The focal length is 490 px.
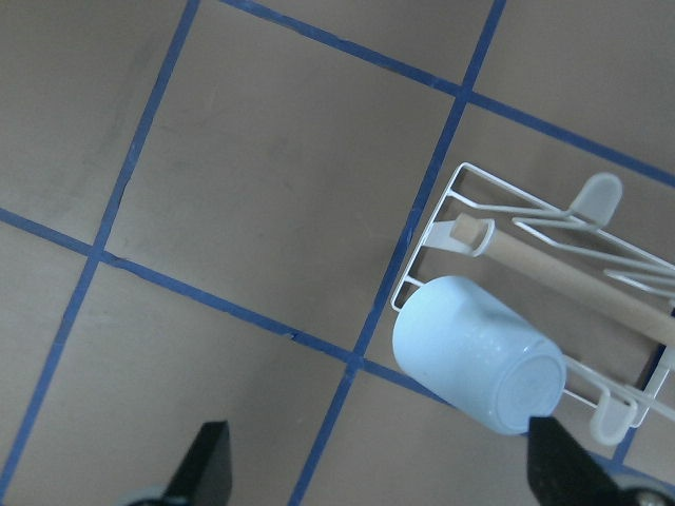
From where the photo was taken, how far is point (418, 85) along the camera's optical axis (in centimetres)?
40.4

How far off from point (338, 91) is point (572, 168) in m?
0.204

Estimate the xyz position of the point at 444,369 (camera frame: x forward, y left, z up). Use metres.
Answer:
(0.281, -0.061, -0.066)

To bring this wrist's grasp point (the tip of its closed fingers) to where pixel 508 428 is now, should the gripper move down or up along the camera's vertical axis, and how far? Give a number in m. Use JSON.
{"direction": "down", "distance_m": 0.037}

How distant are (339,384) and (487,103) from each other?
0.871 ft

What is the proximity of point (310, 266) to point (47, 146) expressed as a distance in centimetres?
24.3

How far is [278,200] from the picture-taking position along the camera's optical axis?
0.410 m

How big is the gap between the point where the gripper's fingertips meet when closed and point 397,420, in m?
0.272

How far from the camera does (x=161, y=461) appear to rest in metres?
0.421

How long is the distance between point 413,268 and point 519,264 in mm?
172

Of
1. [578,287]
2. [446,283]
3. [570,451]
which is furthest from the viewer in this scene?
[446,283]

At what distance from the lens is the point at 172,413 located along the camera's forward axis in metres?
0.419

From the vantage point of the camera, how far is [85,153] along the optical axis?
0.411 meters

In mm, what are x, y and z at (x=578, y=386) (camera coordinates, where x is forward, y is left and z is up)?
(411, -202, -111)

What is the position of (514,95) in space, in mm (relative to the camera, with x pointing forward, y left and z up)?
(404, -145, 131)

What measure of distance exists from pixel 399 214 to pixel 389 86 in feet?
0.347

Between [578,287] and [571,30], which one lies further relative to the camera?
[571,30]

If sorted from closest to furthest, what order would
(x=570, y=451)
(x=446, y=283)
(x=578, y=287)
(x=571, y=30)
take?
(x=570, y=451) < (x=578, y=287) < (x=446, y=283) < (x=571, y=30)

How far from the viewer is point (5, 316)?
1.372ft

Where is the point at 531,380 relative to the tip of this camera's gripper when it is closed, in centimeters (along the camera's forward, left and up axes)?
(10.2, -9.1, -1.0)

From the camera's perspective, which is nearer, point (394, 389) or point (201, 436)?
point (201, 436)

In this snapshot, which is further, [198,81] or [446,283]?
[198,81]

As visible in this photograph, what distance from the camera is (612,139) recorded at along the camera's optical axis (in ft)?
1.321

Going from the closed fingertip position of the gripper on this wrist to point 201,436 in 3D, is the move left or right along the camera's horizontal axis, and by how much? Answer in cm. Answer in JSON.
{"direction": "left", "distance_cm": 5.0}

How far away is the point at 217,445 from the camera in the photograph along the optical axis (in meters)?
0.132

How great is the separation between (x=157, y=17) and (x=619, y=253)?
1.412 ft

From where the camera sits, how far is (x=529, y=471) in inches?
5.71
